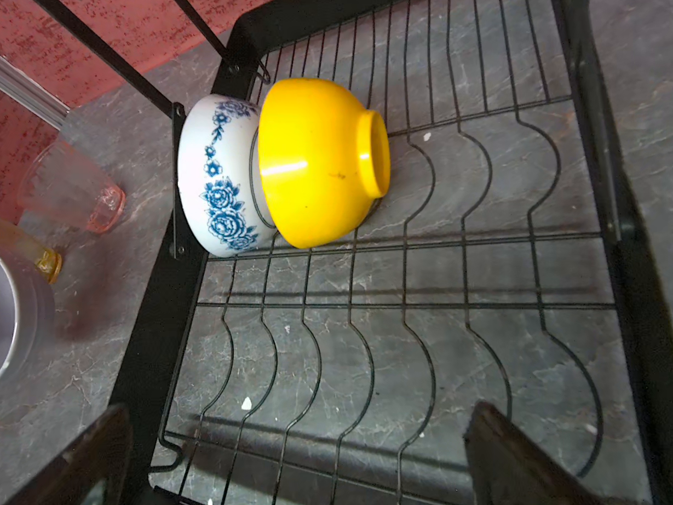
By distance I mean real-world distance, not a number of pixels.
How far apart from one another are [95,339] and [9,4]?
1.722 feet

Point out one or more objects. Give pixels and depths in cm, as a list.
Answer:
- blue-white bowl (219, 184): 22.8 cm
- yellow bowl (320, 165): 20.7 cm

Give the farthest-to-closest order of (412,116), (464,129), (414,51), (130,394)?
(414,51), (412,116), (464,129), (130,394)

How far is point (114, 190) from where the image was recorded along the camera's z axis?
43.7 centimetres

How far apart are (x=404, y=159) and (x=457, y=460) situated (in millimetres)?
193

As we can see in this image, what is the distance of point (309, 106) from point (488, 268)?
5.78 inches

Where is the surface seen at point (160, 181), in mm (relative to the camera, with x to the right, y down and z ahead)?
(-220, -83, 434)

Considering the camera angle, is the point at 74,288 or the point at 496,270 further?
the point at 74,288

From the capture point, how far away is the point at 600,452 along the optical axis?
0.202 meters

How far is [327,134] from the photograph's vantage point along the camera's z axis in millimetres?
207

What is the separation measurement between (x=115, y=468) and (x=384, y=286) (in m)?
0.203

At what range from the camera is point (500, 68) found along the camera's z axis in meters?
0.297

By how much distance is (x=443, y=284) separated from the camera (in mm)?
256

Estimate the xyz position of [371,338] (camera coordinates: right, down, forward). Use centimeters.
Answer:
(2.2, 5.4, 26.2)

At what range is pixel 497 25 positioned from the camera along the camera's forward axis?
0.313 metres

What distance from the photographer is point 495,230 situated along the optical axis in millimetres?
255

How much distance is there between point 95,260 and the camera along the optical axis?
0.429 meters

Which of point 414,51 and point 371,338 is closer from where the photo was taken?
point 371,338
